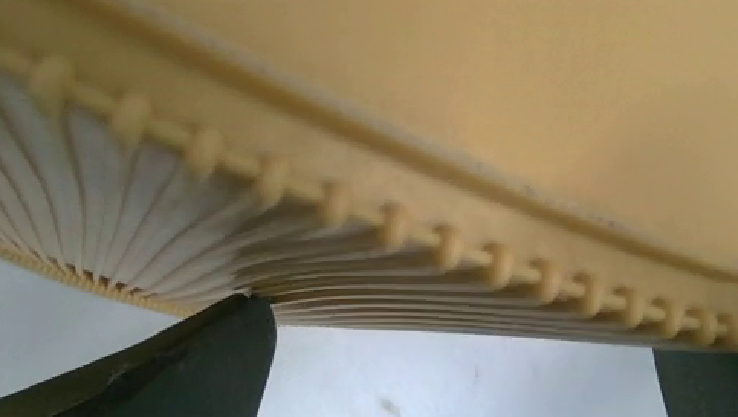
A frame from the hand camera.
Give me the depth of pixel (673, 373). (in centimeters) 12.6 cm
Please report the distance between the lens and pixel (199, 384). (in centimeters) 11.6 cm
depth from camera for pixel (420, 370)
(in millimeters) 375 mm
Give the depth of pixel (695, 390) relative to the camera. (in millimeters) 112 mm
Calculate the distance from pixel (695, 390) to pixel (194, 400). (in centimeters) 8.8 cm
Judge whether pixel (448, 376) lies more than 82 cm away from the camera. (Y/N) N
